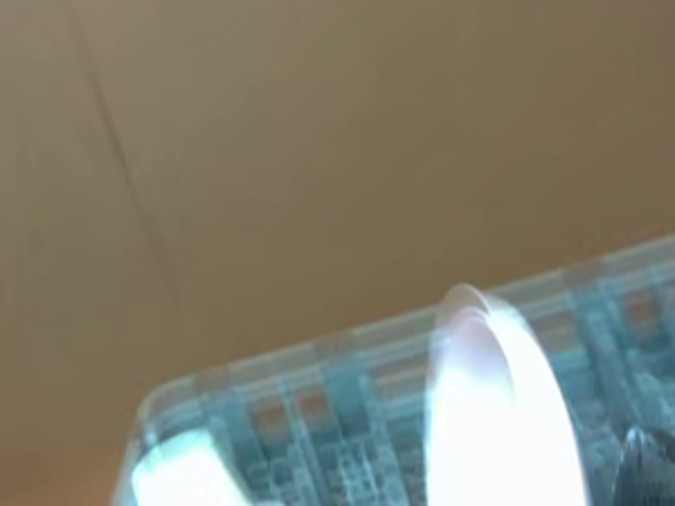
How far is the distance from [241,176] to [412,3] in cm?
20.2

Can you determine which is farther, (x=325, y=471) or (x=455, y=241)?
(x=455, y=241)

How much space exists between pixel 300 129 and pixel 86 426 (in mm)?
360

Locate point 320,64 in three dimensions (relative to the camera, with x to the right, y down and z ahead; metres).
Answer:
(-0.015, -0.157, 0.598)

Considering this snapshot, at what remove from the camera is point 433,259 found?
66.5 centimetres

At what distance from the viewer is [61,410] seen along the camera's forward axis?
0.700 metres

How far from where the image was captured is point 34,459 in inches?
28.27

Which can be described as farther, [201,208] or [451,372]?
[201,208]

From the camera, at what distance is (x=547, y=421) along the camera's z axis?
28.4 cm

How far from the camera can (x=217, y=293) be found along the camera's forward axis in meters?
0.665

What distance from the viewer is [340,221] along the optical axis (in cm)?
64.8

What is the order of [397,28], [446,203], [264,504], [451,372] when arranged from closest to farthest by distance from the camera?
1. [451,372]
2. [264,504]
3. [397,28]
4. [446,203]

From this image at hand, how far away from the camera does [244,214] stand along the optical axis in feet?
2.099

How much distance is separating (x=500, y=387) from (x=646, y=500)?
0.307 m

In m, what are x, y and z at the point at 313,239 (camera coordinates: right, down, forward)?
(-0.022, -0.013, 0.652)

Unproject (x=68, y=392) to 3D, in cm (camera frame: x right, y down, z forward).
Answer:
(-26.0, 13.4, 69.3)

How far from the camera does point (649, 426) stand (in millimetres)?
516

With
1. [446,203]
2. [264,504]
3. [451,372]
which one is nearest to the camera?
[451,372]

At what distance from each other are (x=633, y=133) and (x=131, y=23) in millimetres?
431

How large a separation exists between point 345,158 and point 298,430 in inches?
8.96

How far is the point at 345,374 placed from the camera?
1.824ft

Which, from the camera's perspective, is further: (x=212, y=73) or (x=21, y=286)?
(x=21, y=286)

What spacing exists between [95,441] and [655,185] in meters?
0.570
